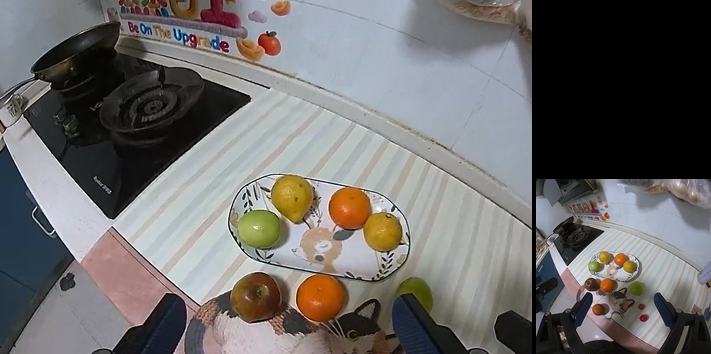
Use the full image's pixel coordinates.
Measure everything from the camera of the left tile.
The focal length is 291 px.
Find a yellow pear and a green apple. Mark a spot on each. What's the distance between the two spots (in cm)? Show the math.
Yellow pear: pixel (292, 198), depth: about 40.8 cm
Green apple: pixel (260, 228), depth: about 38.4 cm
Difference in the image plane: about 6.0 cm
Depth difference = 40.8 - 38.4 = 2.4 cm
Distance = sqrt(difference in the image plane^2 + depth difference^2) = sqrt(6.0^2 + 2.4^2) = 6.5 cm
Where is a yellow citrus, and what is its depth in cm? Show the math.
Pixel: (382, 231)
Opposite edges: (382, 212), (382, 252)
Apparent span = 252 - 212 = 40 px
True span: about 5.7 cm
Depth = focal length * true span / apparent span = 291 * 5.7 / 40 = 41.5 cm
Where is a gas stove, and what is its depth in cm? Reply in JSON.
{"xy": [135, 126], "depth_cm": 52.9}
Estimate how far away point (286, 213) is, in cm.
42.3
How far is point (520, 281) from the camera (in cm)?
41.0
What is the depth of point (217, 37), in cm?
62.3
